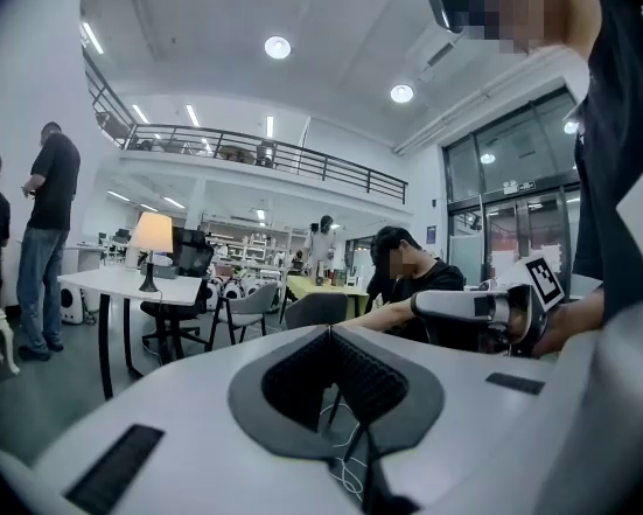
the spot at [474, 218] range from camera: 309.9 cm
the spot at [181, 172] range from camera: 299.3 cm
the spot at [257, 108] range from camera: 379.9 cm
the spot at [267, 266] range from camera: 382.2 cm
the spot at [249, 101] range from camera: 346.6 cm
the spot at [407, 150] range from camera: 442.0 cm
